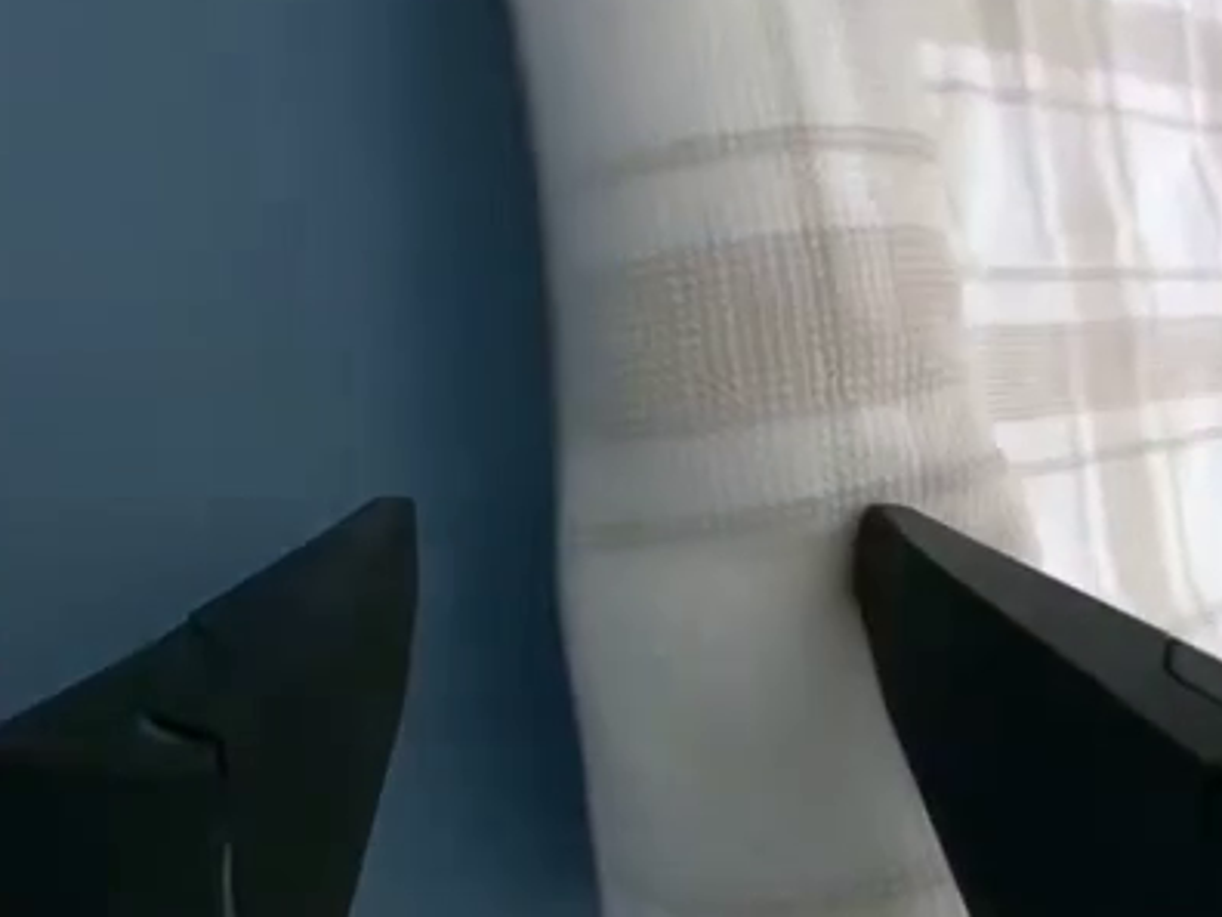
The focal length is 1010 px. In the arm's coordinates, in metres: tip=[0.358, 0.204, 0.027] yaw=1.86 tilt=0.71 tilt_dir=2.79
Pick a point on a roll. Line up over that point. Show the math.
Roll: at (757, 331)
Spot straight below the gripper: (627, 538)
Gap right in the picture ≈ 0.011 m
Gap up in the picture ≈ 0.023 m
Picture right, in the arm's axes = (cos(yaw), sin(yaw)) = (cos(1.86), sin(1.86)) = (-0.285, 0.958)
Picture up, in the arm's axes = (-sin(yaw), cos(yaw)) = (-0.958, -0.285)
Move = gap right × picture right + gap up × picture up = 0.011 × (-0.285, 0.958) + 0.023 × (-0.958, -0.285) = (-0.025, 0.004) m
New position = tip + move = (0.358, 0.204) + (-0.025, 0.004) = (0.333, 0.208) m
Length of the move = √((-0.025)² + 0.004²) = 0.025 m
Lined up to begin with (within 0.02 m)? 0.025 ≥ 0.02, so no
